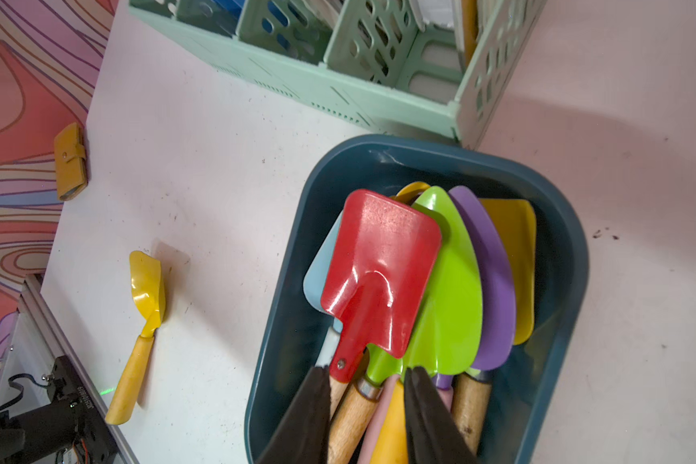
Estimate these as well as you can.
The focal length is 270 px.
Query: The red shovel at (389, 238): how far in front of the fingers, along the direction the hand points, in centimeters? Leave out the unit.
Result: 8
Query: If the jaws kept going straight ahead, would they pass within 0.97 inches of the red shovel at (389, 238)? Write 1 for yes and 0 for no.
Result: 1
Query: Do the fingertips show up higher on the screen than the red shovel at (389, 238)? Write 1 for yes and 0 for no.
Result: 0
